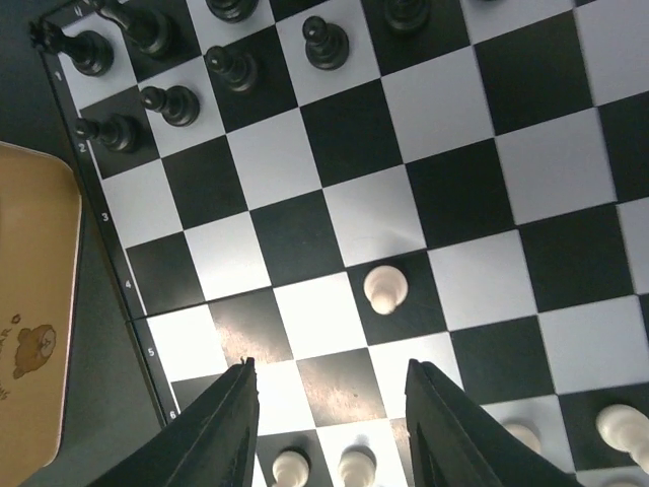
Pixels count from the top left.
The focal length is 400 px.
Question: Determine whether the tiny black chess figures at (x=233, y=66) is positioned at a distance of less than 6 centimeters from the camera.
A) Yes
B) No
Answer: B

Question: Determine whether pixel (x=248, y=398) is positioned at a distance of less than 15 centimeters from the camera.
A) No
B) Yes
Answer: B

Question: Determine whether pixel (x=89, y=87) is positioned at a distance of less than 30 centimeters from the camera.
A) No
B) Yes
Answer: B

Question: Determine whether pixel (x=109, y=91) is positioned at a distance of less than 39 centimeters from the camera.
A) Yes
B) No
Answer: A

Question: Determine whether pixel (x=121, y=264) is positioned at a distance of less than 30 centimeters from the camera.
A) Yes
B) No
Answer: A

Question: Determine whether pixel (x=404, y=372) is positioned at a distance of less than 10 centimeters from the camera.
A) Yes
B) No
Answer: B

